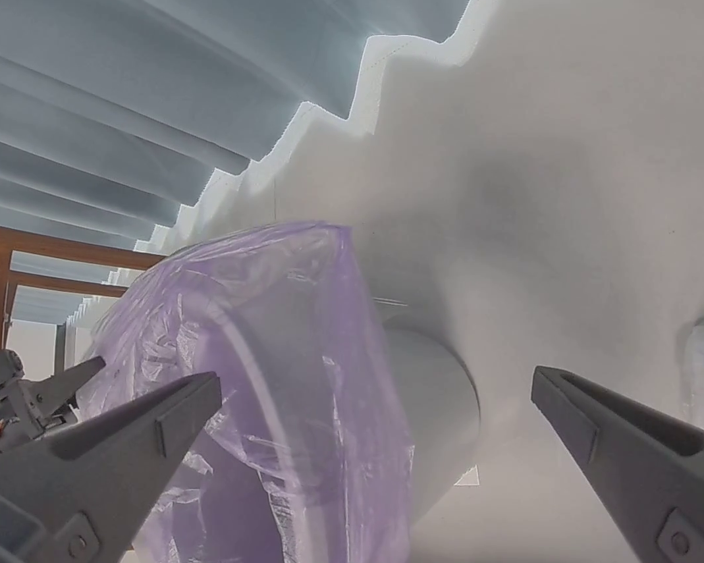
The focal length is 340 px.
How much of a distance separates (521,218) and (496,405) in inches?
7.19

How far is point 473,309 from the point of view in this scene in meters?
0.333

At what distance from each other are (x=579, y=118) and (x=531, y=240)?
133 mm

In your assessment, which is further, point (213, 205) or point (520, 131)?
point (213, 205)

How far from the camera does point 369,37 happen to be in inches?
16.86

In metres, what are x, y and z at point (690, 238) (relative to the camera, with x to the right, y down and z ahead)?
(0.277, -0.020, 0.200)

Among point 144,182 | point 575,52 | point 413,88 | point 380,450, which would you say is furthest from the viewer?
point 144,182

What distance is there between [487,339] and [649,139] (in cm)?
24.4

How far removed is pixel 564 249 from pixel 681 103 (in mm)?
182

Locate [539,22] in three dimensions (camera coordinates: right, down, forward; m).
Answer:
(0.220, -0.296, 0.287)

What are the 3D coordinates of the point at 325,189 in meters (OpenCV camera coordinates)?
(-0.041, -0.136, 0.499)

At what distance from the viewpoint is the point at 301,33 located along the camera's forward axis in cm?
35.2

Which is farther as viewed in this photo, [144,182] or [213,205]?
[213,205]

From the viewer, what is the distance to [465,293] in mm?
340

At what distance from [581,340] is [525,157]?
0.611ft

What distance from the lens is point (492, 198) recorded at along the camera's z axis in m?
0.325

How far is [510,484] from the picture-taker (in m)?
0.290

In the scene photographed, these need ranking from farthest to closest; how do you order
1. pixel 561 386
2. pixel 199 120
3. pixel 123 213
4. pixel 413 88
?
pixel 123 213
pixel 199 120
pixel 413 88
pixel 561 386

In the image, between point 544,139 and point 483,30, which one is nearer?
point 544,139

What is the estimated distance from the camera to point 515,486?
0.286 m

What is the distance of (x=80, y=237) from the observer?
875mm

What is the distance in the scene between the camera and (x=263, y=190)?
614 mm

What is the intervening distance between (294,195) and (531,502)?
0.517m
